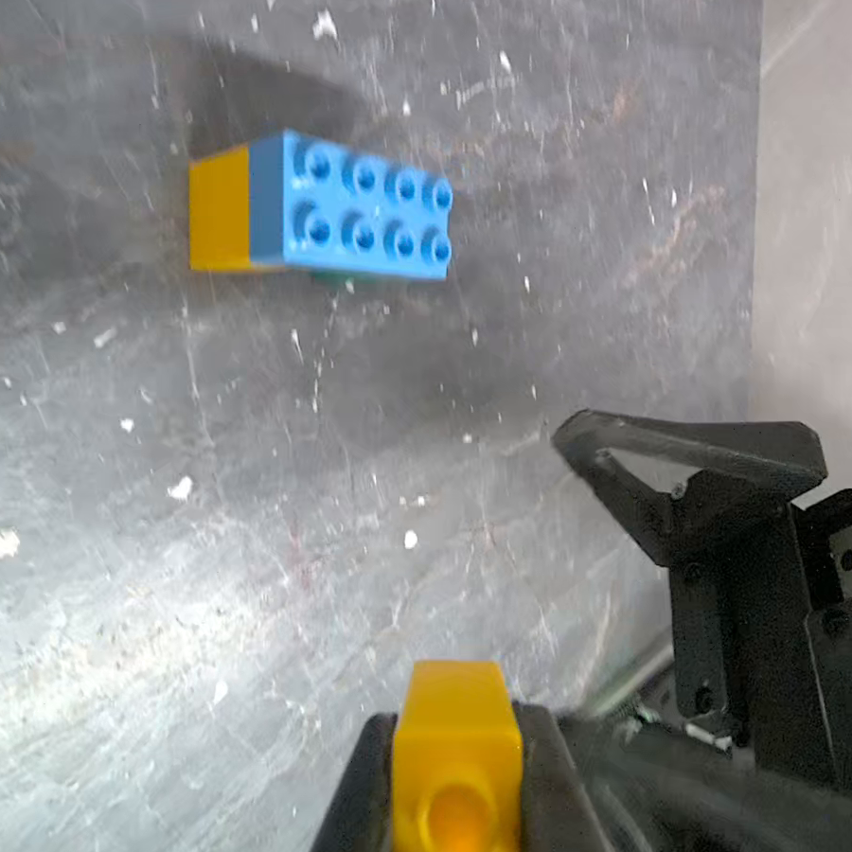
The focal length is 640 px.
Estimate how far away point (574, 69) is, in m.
0.365
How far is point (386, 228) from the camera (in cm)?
19.4
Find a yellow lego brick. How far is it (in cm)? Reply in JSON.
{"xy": [455, 757], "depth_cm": 7.4}
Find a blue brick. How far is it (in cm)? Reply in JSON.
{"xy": [348, 213], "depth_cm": 18.4}
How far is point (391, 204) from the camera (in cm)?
19.5
